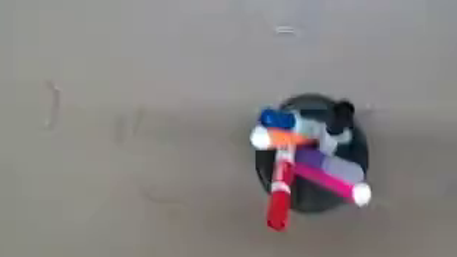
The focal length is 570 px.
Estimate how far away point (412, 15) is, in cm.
52.3
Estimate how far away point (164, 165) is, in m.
0.553
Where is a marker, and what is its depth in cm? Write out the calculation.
Position in the image: (283, 168)
Edges: (275, 229), (287, 148)
Span in pixels = sqrt((287 - 275)^2 + (229 - 148)^2) = 82 px
Real span: about 6.5 cm
Distance = focal length * real span / span in pixels = 570 * 6.5 / 82 = 45.2 cm
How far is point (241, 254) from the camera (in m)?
0.563
